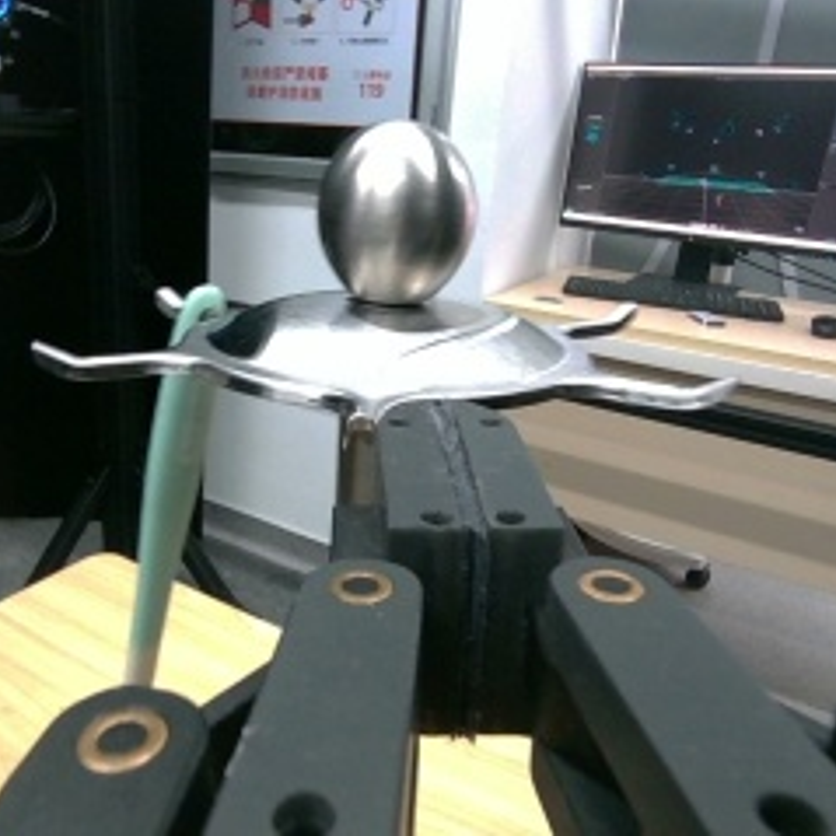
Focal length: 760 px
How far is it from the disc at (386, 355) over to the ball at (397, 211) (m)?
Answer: approx 0.028 m
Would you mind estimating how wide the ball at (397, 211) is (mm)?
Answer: 31 mm, roughly.
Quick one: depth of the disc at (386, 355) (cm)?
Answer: Around 14.2 cm.
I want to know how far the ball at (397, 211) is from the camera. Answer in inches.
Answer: It's 5.7 in away.
